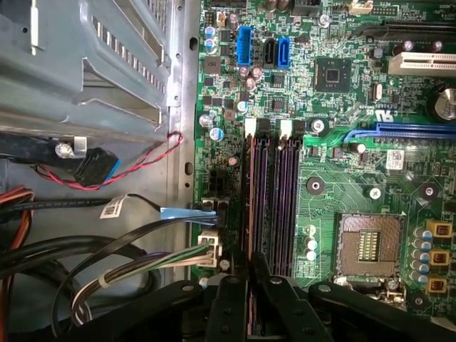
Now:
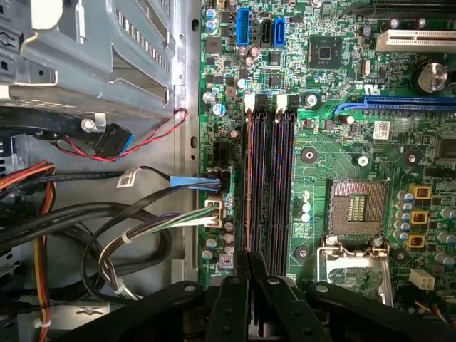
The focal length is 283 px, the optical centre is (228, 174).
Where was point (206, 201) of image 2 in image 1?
[200, 237]
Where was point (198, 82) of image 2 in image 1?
[194, 104]
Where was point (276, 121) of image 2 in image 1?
[280, 148]
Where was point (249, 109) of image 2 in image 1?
[249, 134]
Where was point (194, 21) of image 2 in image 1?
[192, 40]
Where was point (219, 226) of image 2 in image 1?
[214, 265]
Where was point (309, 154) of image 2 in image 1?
[315, 184]
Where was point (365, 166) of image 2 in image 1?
[378, 199]
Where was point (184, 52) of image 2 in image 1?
[180, 71]
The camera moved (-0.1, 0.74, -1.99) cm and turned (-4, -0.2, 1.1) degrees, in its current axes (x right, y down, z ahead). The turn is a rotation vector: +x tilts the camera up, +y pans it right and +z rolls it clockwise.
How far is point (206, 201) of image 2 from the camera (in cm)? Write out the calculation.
In image 1: (200, 237)
Lens distortion: small
Without the rotation = (200, 237) rotated by (4, 0.2, -1.1) degrees = (202, 217)
Parallax in y = 217 - 201 = 16 px
Pixels from centre = 217 - 174 = 43 px
Depth = (focal length * move down - pixels from centre * move ahead) / parallax = (283 * 0.74 - 43 * (-1.99)) / 16 = (209.42 - (-85.57)) / 16 = 294.99 / 16 = 18.4 cm
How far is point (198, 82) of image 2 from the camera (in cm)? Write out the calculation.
In image 1: (194, 104)
Lens distortion: small
Without the rotation = (194, 104) rotated by (4, 0.2, -1.1) degrees = (193, 83)
Parallax in x = 193 - 198 = -5 px, too small to triangulate
Depth ~ 20.9 cm
